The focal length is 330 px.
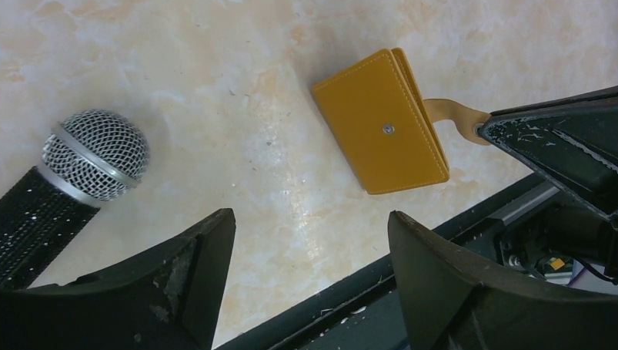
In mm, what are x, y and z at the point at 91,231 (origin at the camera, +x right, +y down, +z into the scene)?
(-139, 36, 210)

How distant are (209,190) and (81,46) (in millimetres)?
118

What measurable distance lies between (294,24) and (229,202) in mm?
146

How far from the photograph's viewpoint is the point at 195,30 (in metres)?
0.229

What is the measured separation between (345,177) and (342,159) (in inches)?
0.64

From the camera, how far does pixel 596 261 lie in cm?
35.5

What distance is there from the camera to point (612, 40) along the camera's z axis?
0.465 metres

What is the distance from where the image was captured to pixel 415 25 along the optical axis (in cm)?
31.2

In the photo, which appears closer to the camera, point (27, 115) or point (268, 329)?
point (27, 115)

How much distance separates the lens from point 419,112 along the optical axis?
0.220 meters

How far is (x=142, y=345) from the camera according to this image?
0.070 meters

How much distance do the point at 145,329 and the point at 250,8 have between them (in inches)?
9.20

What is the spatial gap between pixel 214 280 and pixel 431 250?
7.5 centimetres

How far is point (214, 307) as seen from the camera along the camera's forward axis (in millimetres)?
120

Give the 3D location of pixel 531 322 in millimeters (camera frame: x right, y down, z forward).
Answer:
(35, 23, 52)

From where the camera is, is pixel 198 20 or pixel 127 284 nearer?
pixel 127 284

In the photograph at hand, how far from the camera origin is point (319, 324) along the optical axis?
29.0cm

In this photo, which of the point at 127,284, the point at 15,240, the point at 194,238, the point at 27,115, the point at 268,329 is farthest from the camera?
the point at 268,329

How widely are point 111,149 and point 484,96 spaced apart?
0.355 metres

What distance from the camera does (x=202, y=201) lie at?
0.781 feet

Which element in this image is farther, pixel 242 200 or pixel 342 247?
pixel 342 247

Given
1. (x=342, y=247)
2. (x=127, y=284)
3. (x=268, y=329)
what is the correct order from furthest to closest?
(x=342, y=247)
(x=268, y=329)
(x=127, y=284)

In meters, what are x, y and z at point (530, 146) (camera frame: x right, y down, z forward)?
(0.129, -0.017, 0.192)
